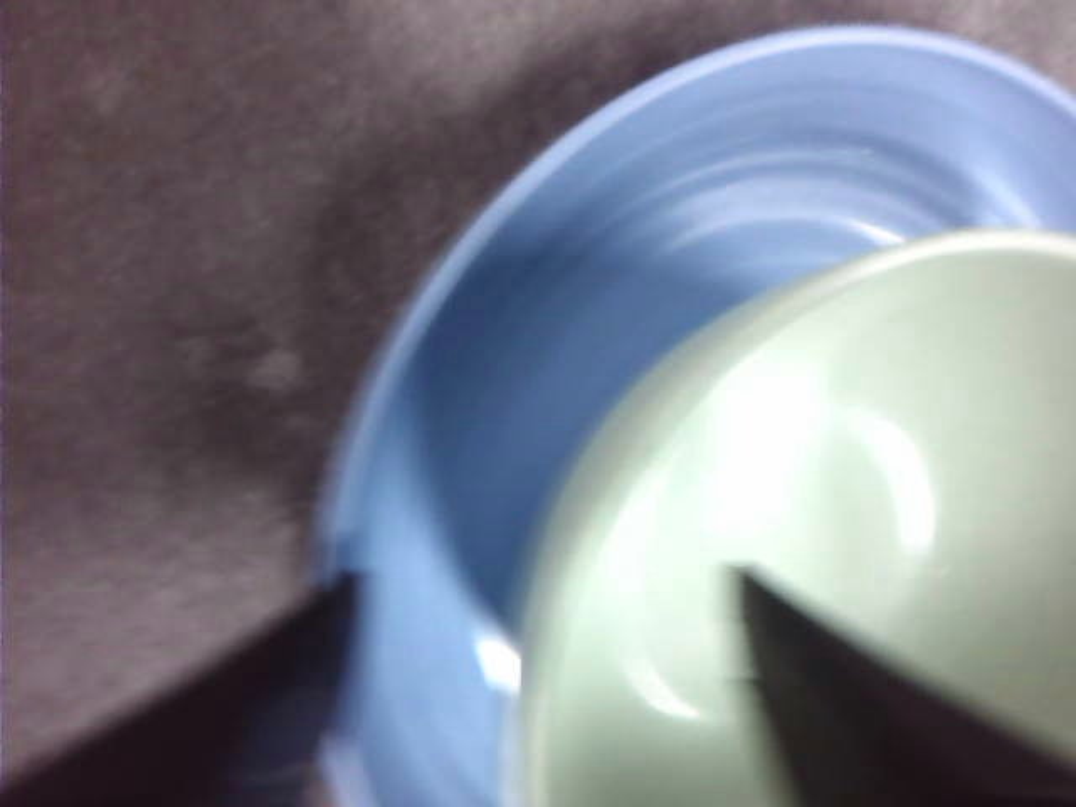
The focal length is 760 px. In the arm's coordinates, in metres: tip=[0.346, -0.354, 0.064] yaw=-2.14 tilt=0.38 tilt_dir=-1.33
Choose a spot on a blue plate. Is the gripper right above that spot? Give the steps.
Blue plate: at (785, 155)
Spot straight below the gripper: (556, 587)
Error right in the image: about 0.054 m
Error up in the image: about 0.076 m
Image right, in the arm's axes = (cos(yaw), sin(yaw)) = (cos(-2.14), sin(-2.14)) = (-0.539, -0.842)
Image up, in the arm's axes = (-sin(yaw), cos(yaw)) = (0.842, -0.539)
Move = error right * image right + error up * image up = 0.054 * (-0.539, -0.842) + 0.076 * (0.842, -0.539) = (0.035, -0.086) m
Target = tip + move = (0.346, -0.354) + (0.035, -0.086) = (0.381, -0.440) m
Distance to move = sqrt(0.035^2 + (-0.086)^2) = 0.093 m
Lined up (within 0.02 m)? 0.093 >= 0.02, so no
